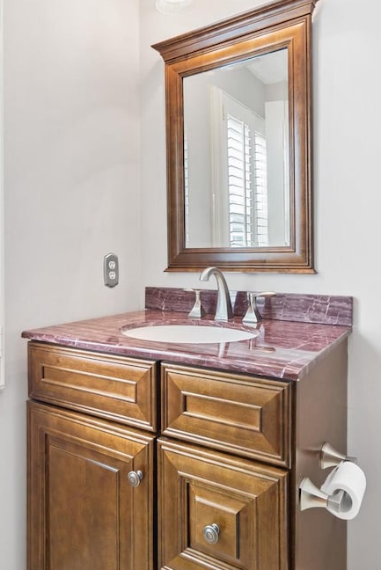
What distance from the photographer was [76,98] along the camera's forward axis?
149 cm

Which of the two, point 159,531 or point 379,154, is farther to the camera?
point 379,154

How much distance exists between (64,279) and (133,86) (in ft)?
2.92

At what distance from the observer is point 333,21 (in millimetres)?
1283

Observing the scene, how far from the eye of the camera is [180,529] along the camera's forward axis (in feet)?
3.28

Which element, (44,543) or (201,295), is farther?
(201,295)

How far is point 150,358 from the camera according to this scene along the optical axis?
1.02 metres

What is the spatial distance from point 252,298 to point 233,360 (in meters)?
0.53

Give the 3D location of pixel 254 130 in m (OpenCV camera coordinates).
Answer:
(0.23, -0.55, 1.45)

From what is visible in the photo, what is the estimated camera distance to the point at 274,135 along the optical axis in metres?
1.41

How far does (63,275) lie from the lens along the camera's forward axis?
1.47 metres

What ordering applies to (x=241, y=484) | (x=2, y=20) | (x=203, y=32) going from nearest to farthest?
(x=241, y=484)
(x=2, y=20)
(x=203, y=32)

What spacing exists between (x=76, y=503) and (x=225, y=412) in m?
0.59

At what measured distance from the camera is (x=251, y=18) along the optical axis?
1.41m

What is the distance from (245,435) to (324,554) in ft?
1.61

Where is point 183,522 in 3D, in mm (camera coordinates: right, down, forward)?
(-15, 545, 994)

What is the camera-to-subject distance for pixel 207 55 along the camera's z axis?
1.54 m

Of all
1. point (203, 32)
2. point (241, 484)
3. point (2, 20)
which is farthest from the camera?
point (203, 32)

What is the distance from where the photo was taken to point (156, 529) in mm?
1047

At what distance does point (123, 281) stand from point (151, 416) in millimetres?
783

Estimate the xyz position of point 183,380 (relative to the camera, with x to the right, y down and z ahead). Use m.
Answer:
(-0.01, 0.22, 0.98)

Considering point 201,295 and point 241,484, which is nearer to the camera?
point 241,484

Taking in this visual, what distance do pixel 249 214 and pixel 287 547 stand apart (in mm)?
1012
